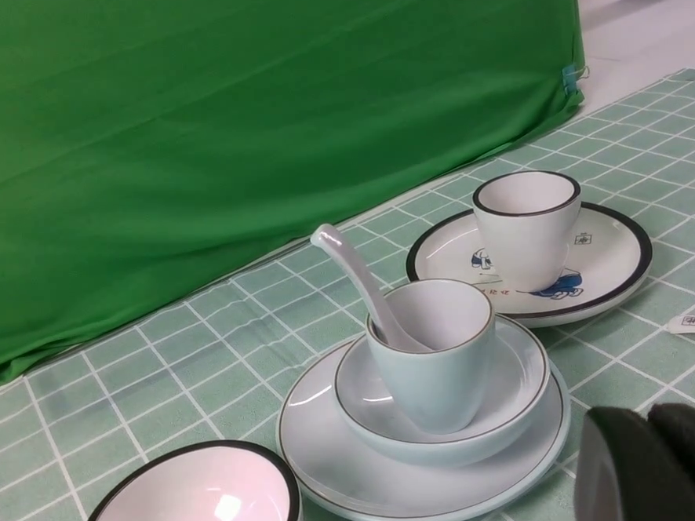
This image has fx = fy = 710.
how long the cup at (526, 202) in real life Somewhere around 9.4 centimeters.
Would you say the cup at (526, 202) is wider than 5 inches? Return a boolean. false
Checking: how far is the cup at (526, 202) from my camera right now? It's roughly 54.5 centimeters from the lens.
